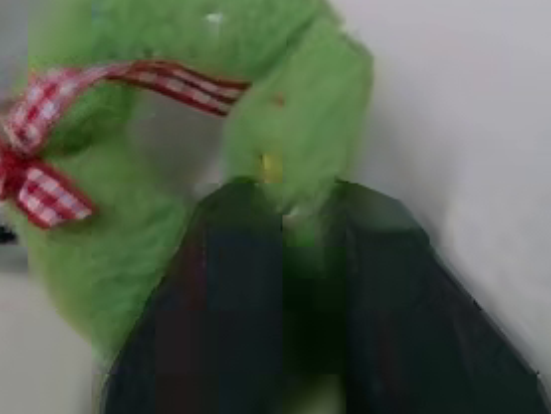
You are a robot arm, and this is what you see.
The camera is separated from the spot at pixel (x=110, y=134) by 4.1 inches.
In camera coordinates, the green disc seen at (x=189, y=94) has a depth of 4.2 inches.
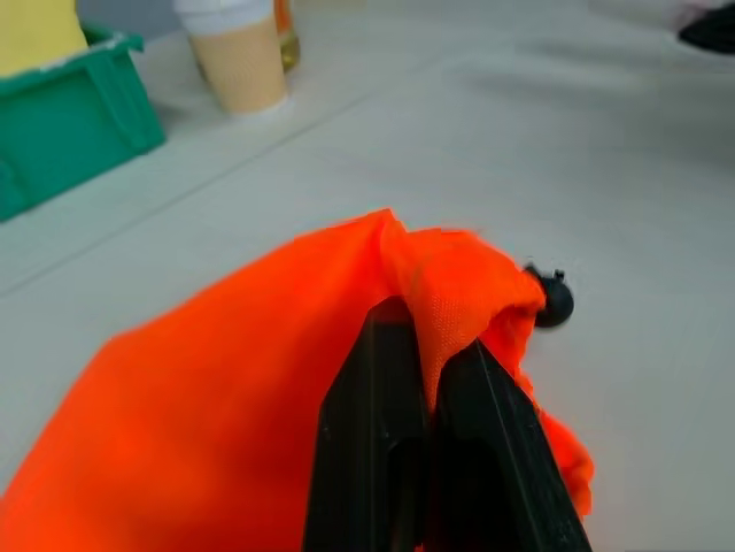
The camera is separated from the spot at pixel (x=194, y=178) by 12.2 inches.
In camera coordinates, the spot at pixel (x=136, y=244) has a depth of 10.4 inches.
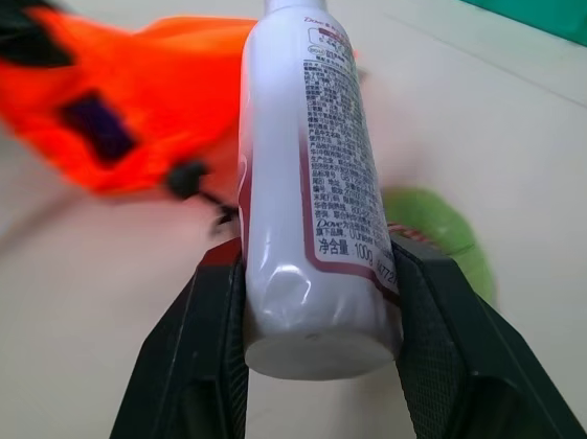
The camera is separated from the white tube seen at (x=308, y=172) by 3.2 inches.
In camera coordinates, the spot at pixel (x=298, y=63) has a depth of 4.2 inches.
